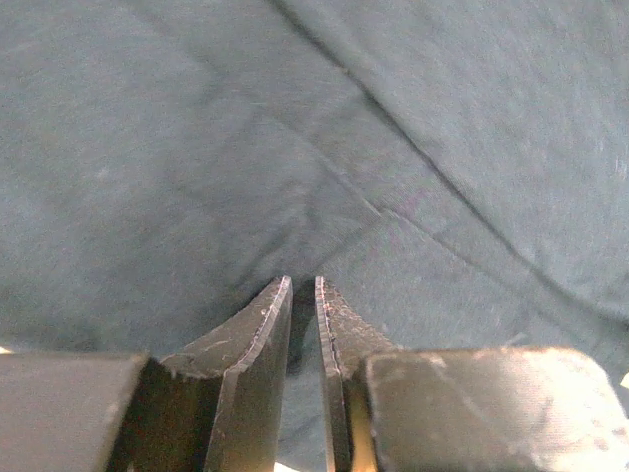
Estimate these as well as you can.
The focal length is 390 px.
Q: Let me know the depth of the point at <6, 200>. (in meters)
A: 0.118
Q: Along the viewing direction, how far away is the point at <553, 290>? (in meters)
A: 0.186
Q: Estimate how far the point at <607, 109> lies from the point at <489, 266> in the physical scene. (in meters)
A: 0.084
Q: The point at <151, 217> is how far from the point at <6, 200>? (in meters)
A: 0.041
